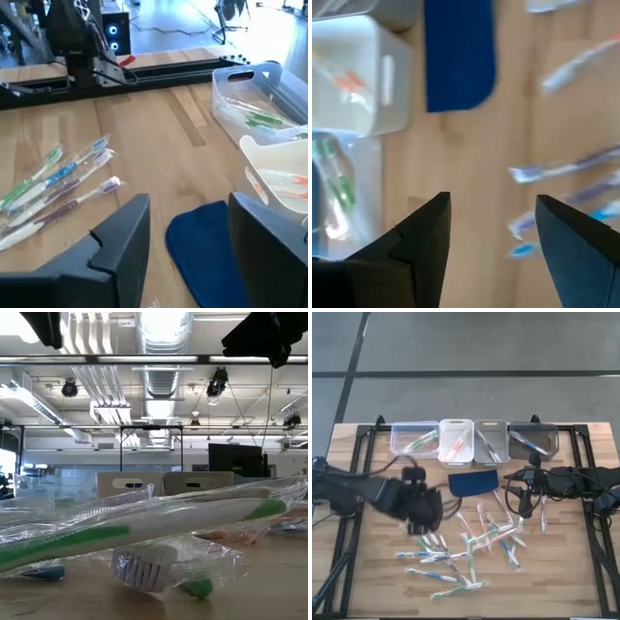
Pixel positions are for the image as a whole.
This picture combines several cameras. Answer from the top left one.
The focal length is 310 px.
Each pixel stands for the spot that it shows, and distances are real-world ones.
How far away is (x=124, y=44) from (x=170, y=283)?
2172 mm

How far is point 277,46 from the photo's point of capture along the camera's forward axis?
2942 mm

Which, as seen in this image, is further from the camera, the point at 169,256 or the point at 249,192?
the point at 249,192

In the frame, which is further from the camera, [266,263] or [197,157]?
[197,157]

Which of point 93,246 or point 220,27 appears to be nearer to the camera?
point 93,246

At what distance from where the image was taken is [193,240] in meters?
0.379

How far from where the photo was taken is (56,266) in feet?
0.198

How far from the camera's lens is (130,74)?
2.186 ft

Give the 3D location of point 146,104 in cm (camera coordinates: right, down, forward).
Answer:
(-1.5, -9.7, 62.1)

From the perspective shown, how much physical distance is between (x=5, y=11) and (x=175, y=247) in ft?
0.967

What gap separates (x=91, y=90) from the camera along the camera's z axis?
2.083 ft

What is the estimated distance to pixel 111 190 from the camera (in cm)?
44.5

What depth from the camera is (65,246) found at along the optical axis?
1.243ft

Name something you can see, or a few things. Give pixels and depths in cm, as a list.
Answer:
- brushes (25, 197): 43.4 cm

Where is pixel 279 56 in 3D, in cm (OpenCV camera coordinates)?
(113.0, -87.0, 275.4)

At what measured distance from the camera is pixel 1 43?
2.720 m

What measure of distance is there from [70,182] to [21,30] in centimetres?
23.7

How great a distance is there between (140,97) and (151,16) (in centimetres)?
326.0
